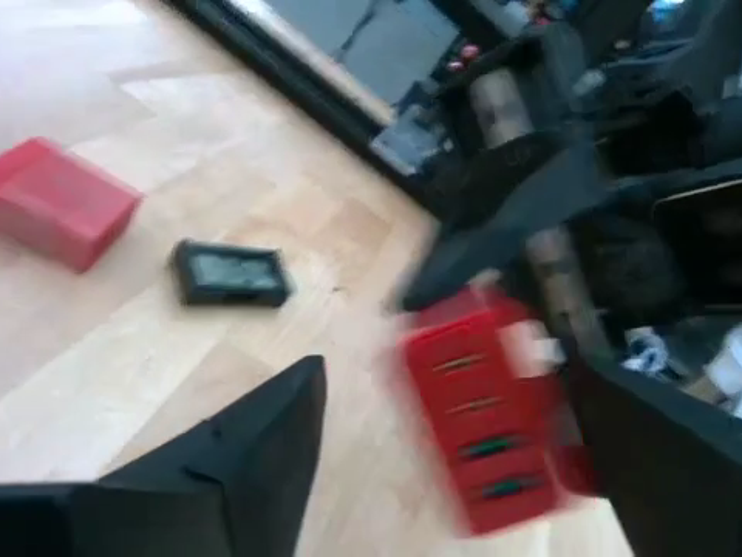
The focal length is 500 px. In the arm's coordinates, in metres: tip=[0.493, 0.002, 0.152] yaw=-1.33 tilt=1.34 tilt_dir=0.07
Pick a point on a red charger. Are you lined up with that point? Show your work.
Red charger: pixel (47, 200)
Spot straight below the gripper: (446, 371)
Offset right in the picture ≈ -0.125 m
Offset up in the picture ≈ 0.127 m
Picture right, in the arm's axes = (cos(yaw), sin(yaw)) = (cos(-1.33), sin(-1.33)) = (0.238, -0.971)
Picture up, in the arm's axes = (-sin(yaw), cos(yaw)) = (0.971, 0.238)
Move = offset right * picture right + offset up * picture up = -0.125 * (0.238, -0.971) + 0.127 * (0.971, 0.238) = (0.094, 0.152) m
Target = tip + move = (0.493, 0.002) + (0.094, 0.152) = (0.587, 0.154) m
Distance to move = sqrt(0.094^2 + 0.152^2) = 0.179 m
Lined up (within 0.02 m)? 0.179 >= 0.02, so no
